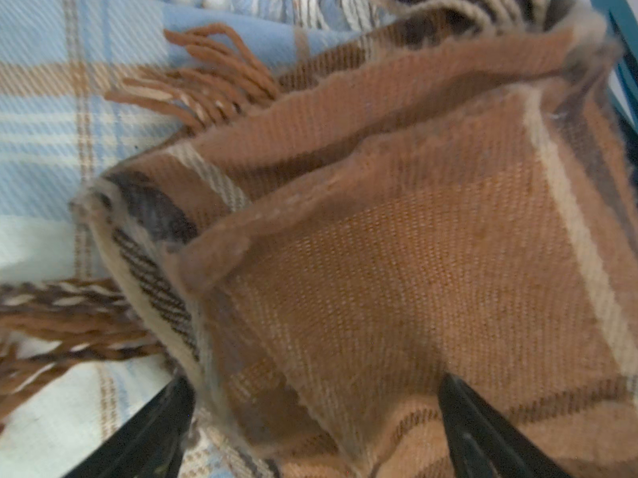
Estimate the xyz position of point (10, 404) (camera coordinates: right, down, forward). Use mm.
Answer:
(-110, 55, 95)

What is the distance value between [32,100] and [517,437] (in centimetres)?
18.3

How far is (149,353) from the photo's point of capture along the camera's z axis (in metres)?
0.103

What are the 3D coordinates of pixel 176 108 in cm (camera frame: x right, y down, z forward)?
(-5.3, -4.5, 9.9)

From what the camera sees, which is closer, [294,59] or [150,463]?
[150,463]

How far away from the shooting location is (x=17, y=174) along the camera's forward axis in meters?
0.093

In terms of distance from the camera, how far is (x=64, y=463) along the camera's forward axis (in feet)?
0.326

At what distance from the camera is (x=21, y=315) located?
9.4cm

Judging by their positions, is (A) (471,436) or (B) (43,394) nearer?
(A) (471,436)

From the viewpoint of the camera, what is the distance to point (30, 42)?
98 millimetres

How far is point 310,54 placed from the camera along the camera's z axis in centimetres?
11.4

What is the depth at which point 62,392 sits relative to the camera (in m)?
0.100

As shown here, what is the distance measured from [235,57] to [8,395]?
142mm

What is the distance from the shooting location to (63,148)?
0.097 metres

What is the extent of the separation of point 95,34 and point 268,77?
6.8cm

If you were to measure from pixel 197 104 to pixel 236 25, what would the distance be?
3.9 cm

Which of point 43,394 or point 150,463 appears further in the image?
point 43,394
